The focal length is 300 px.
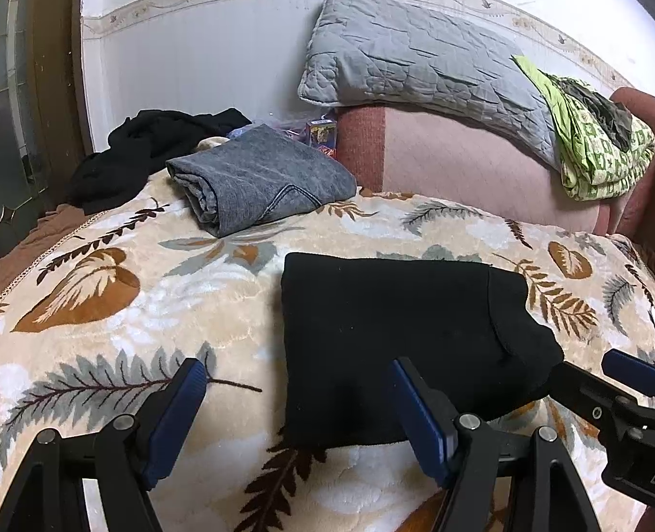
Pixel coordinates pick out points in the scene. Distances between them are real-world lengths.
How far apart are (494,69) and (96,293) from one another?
0.779 m

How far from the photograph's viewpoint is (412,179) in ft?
1.843

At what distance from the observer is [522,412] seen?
187mm

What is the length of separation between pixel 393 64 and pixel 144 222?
1.700 ft

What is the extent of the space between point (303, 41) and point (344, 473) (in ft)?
3.015

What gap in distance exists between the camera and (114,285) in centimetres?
24.0

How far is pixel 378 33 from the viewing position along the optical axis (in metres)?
0.469

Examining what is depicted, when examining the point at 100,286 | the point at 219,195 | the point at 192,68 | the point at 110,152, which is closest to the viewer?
the point at 100,286

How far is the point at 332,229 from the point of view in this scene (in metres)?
0.384

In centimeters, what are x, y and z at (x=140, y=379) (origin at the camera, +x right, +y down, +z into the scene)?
(-13.6, 8.3, 17.4)

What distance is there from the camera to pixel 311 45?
0.485 m

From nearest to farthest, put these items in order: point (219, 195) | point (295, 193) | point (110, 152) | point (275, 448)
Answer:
point (275, 448) < point (219, 195) < point (295, 193) < point (110, 152)

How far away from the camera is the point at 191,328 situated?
216mm

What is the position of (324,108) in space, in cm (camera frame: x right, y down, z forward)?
(0.1, -32.9, 55.8)

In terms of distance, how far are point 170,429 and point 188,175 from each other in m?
0.381

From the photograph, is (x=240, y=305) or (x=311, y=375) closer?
(x=311, y=375)

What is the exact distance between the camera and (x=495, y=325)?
8.19 inches

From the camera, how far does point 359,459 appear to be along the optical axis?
156 mm

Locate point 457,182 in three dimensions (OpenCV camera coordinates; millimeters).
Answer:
(270, -173, 555)

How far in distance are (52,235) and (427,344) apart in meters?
0.532

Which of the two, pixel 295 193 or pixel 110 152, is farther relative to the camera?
pixel 110 152

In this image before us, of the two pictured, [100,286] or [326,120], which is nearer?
[100,286]

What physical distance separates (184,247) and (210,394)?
0.209 m
